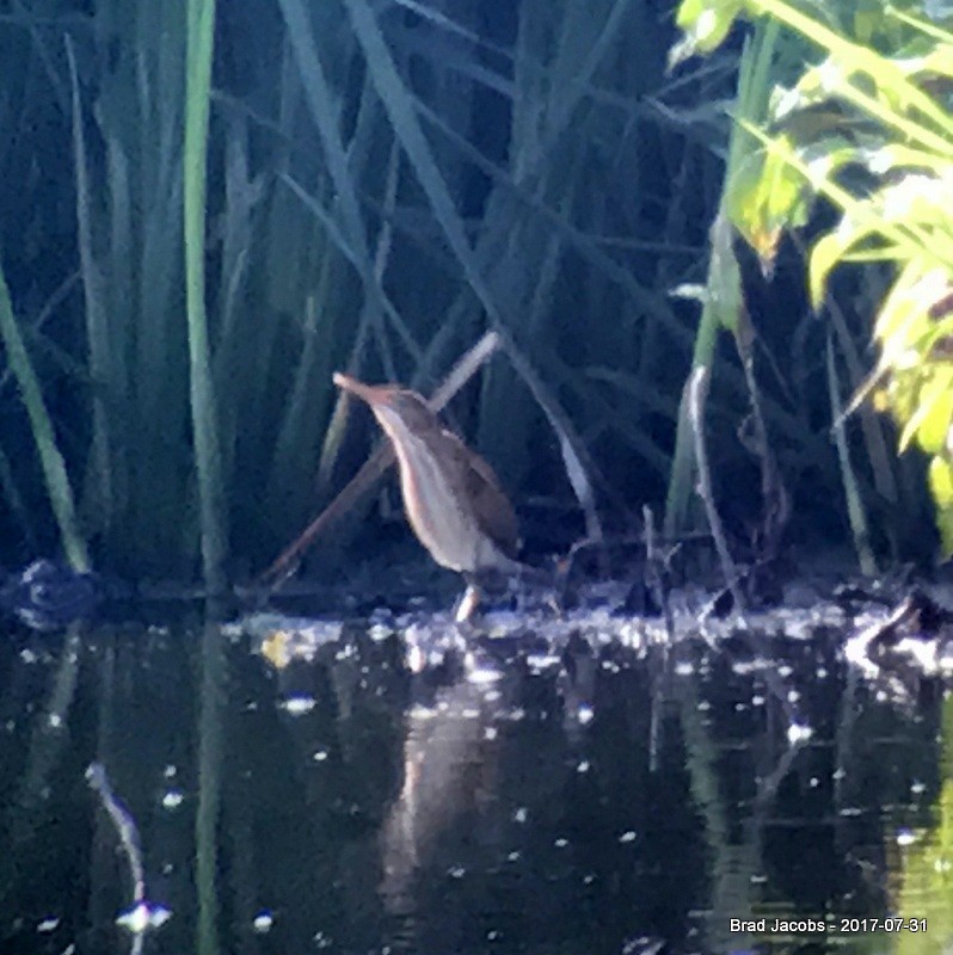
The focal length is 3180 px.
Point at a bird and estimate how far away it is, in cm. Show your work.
Position in the image: (446, 491)
Edges: (338, 371), (505, 574)
Size in pixels = √((505 - 338)² + (574 - 371)²) = 263 px
Actual size ≈ 23.5 cm
Distance from the camera = focal length × actual size / size in pixels = 3180 × 23.5 / 263 = 284.1 cm
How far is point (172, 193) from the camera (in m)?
2.889
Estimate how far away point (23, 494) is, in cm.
305.3
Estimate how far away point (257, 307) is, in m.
2.979
